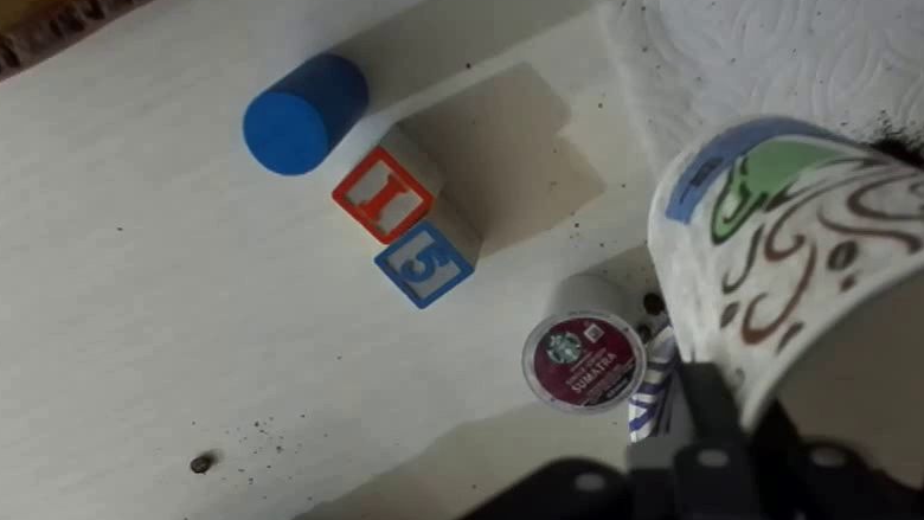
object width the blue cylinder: 2.7cm
